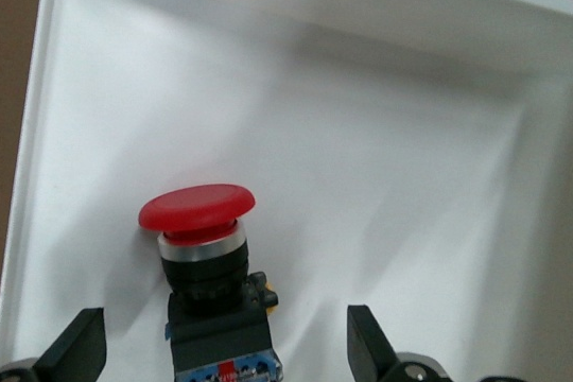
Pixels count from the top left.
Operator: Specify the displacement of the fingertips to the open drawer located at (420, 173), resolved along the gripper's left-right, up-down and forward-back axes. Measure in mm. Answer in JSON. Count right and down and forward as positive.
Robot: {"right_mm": 82, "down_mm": -54, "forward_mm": 16}
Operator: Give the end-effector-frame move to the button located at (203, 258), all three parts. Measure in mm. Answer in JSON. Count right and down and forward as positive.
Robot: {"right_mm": -5, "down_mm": -34, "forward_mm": -32}
